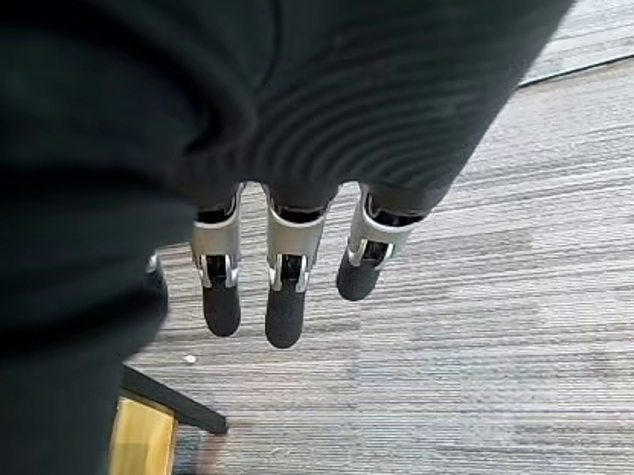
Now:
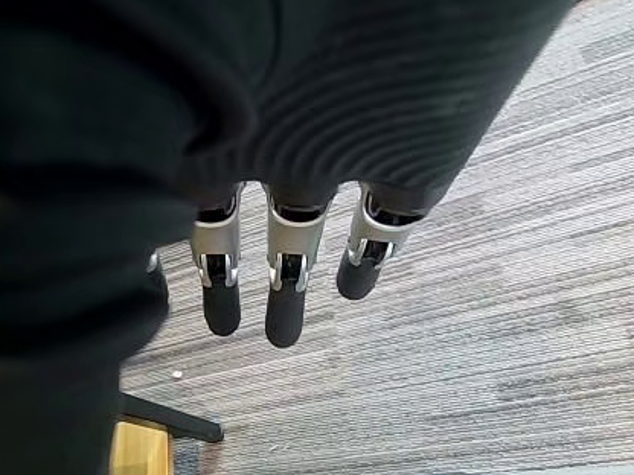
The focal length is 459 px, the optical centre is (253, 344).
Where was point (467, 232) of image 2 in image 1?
[509, 265]
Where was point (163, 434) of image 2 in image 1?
[168, 418]
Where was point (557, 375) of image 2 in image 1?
[577, 426]
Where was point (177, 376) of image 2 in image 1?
[190, 361]
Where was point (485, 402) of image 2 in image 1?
[499, 441]
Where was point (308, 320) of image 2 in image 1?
[328, 326]
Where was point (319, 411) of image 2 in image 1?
[328, 421]
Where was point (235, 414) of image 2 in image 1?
[242, 409]
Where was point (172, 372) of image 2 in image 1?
[186, 356]
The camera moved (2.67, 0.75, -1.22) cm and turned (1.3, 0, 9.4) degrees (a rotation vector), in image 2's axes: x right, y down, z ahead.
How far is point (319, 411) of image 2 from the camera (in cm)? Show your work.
Match in image 1: (328, 421)
Lens distortion: small
Corrected for the turn = (328, 421) rotated by (-1.3, 0, -9.4) degrees = (341, 418)
Parallax in x = 341 − 319 = 22 px
Pixels from centre = 341 − 253 = 88 px
Depth = (focal length × move right − pixels from centre × move ahead) / parallax = (459 × 2.67 − 88 × (-1.22)) / 22 = (1225.53 − (-107.36)) / 22 = 1332.89 / 22 = 60.6 cm
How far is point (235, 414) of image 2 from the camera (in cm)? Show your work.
Match in image 1: (242, 409)
Lens distortion: small
Corrected for the turn = (242, 409) rotated by (-1.3, 0, -9.4) degrees = (254, 421)
Parallax in x = 254 − 235 = 19 px
Pixels from centre = 254 − 253 = 1 px
Depth = (focal length × move right − pixels from centre × move ahead) / parallax = (459 × 2.67 − 1 × (-1.22)) / 19 = (1225.53 − (-1.22)) / 19 = 1226.75 / 19 = 64.6 cm
